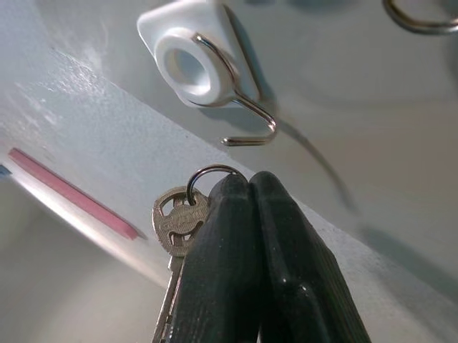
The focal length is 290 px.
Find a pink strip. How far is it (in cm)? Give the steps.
Location: (104, 214)
Opposite edges: (9, 152), (136, 237)
Size in the image = √((136 - 9)² + (237 - 152)²) = 153 px
Physical size ≈ 30.2 cm
Distance = focal length · physical size / size in the image = 290 · 30.2 / 153 = 57.2 cm
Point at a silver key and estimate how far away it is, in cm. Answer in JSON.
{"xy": [177, 228], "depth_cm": 10.8}
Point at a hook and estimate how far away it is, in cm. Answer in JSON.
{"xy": [239, 98], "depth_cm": 10.7}
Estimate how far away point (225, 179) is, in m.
0.096
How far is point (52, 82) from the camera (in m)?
0.215
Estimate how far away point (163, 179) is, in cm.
24.7
